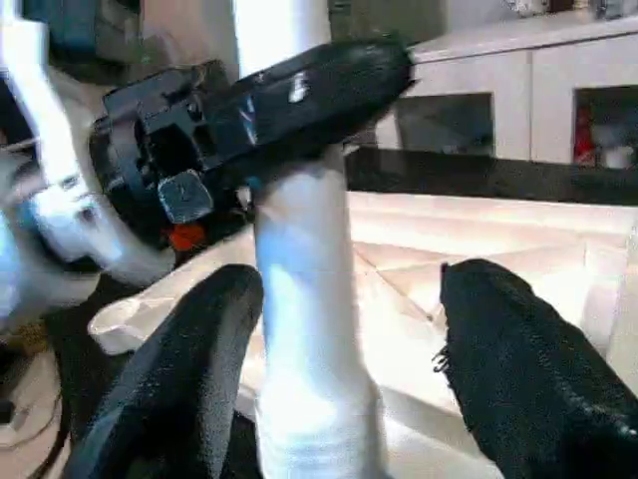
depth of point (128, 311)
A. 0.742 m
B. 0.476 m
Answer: B. 0.476 m
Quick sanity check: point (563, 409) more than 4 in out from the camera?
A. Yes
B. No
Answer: B. No
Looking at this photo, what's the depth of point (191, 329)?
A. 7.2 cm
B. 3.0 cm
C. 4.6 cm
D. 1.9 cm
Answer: A. 7.2 cm
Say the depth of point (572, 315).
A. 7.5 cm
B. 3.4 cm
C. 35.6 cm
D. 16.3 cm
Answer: C. 35.6 cm
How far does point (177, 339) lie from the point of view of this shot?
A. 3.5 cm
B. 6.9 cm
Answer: B. 6.9 cm
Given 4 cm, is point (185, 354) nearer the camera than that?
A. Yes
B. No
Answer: B. No
